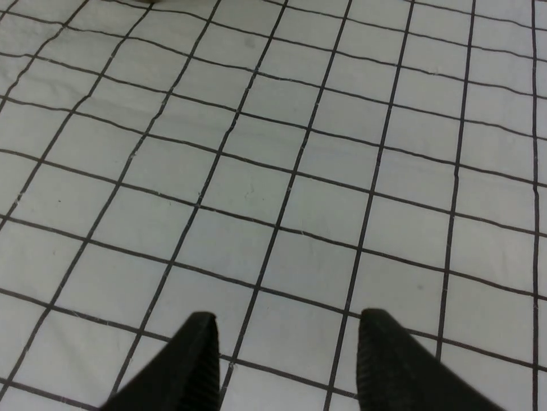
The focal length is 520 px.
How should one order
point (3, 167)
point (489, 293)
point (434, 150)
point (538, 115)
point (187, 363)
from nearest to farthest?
point (187, 363)
point (489, 293)
point (3, 167)
point (434, 150)
point (538, 115)

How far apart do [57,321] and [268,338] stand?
0.106 metres

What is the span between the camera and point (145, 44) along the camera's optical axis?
1.238 feet

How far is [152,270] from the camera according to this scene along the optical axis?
0.279 m

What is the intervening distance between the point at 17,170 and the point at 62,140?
0.106ft

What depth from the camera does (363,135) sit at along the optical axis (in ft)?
1.128

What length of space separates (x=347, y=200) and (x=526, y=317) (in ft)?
0.381

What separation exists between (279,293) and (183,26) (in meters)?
0.226

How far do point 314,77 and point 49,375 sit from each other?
25.3 cm

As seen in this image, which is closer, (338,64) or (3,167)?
(3,167)

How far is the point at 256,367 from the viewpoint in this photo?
0.253m

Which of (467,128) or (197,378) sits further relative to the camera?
(467,128)

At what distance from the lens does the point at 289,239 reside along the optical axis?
295 mm

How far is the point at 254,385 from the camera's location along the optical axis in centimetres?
24.9

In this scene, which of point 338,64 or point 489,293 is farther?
point 338,64

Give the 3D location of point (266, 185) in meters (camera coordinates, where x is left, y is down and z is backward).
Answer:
(0.004, -0.012, -0.315)

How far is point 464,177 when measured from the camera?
12.96 inches

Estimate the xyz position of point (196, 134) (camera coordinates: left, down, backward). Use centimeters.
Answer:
(5.0, -4.6, -33.4)

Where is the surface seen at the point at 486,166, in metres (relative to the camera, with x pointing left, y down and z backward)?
(-0.137, -0.025, -0.335)

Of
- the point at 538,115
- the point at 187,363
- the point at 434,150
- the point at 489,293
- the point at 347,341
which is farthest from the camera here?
the point at 538,115

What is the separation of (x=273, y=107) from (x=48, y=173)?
149 millimetres

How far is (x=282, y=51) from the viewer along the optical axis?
384 mm

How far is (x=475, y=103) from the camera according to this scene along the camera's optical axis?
1.206 feet
